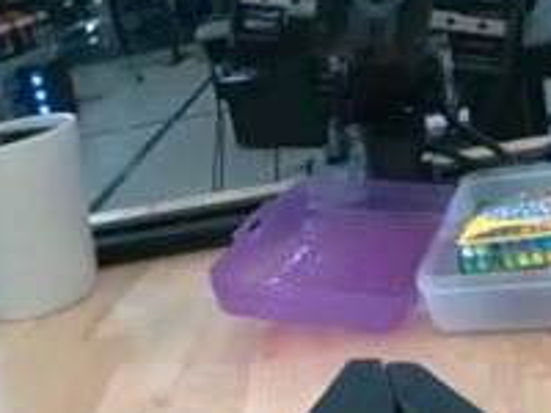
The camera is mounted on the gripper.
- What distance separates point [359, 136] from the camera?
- Approximately 30.4 in
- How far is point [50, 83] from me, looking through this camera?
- Approximately 197.8 in
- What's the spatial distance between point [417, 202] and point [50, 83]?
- Approximately 179.8 in
